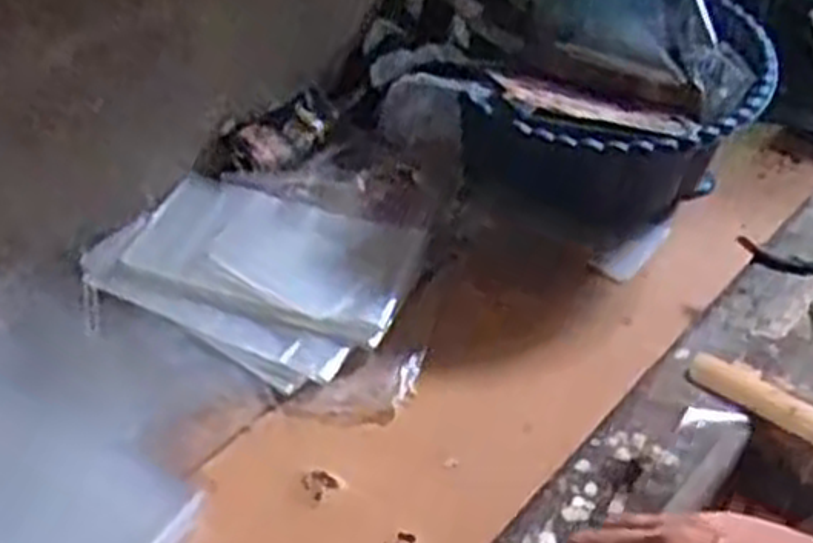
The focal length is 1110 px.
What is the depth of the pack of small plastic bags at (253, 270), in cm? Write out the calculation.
Edges: (84, 252), (389, 327)
Physical span ~ 21.3 cm
Span in the image = sqrt((389 - 84)**2 + (327 - 252)**2) = 314 px
Distance = focal length * physical span / span in the image = 1110 * 21.3 / 314 = 75.3 cm
